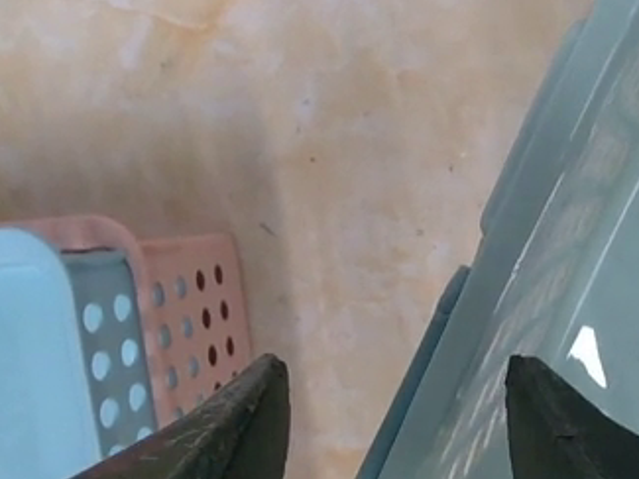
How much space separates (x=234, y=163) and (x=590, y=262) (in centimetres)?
15.3

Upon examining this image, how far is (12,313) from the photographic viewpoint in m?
0.342

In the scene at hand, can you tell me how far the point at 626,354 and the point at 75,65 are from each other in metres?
0.266

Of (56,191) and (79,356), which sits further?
(56,191)

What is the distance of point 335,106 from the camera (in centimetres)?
31.7

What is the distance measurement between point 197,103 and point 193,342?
10.8cm

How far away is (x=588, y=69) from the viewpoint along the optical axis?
12.3cm

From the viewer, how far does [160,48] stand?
0.343 m

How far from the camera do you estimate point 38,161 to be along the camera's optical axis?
37.2 cm

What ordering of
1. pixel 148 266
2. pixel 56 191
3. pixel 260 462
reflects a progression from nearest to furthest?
pixel 260 462 < pixel 148 266 < pixel 56 191

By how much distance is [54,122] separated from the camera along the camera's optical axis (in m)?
0.367

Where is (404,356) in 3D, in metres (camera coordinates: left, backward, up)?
(-0.035, -0.317, -0.049)

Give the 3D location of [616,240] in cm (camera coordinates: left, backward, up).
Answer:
(-11.3, -28.1, 0.0)

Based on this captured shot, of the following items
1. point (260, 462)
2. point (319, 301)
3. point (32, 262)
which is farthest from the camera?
point (319, 301)

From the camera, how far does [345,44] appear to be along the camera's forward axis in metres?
0.313

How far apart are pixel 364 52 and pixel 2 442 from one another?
0.756ft

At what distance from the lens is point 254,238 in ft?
1.104

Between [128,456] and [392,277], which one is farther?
[392,277]

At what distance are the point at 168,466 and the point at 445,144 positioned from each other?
23.0 cm

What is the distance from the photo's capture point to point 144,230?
35.6 centimetres

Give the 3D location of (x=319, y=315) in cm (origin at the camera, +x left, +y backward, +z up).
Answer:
(-0.1, -32.9, -3.2)

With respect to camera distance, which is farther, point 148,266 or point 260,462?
point 148,266
